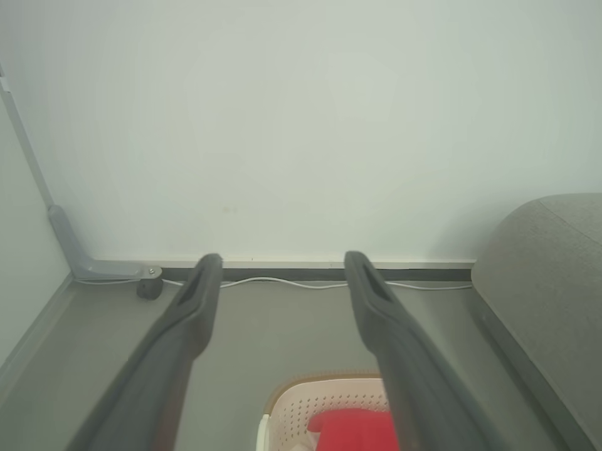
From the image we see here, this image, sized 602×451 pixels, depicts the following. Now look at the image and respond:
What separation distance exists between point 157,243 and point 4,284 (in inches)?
12.26

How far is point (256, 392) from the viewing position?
56.7 centimetres

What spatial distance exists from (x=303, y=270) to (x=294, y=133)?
36.7 centimetres

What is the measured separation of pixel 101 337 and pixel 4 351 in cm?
16.9

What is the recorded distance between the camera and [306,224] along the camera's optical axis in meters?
0.77

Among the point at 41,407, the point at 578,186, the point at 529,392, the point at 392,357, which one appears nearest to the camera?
the point at 392,357

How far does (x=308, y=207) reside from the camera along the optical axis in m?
0.74

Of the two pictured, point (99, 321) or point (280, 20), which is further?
point (99, 321)

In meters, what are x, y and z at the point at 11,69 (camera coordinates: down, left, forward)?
(-0.285, 0.522, 0.519)

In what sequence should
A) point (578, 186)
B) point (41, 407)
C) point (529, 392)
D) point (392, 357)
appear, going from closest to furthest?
point (392, 357) < point (41, 407) < point (529, 392) < point (578, 186)

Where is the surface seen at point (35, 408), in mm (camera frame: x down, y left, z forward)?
(332, 481, 501)

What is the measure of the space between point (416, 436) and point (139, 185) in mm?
737

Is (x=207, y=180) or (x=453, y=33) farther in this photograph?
(x=207, y=180)

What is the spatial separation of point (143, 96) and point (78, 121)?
0.15 meters

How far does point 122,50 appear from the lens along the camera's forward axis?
530 mm

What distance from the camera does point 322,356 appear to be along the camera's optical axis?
2.130ft

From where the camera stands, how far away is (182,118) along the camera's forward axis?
23.77 inches

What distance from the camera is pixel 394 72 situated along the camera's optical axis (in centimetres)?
58.9

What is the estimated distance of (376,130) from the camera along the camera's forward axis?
648mm

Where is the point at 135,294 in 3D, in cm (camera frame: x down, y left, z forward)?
(17.7, 42.6, 76.5)

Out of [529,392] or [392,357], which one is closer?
[392,357]

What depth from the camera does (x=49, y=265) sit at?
2.120ft

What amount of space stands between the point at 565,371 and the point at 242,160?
68.9 centimetres
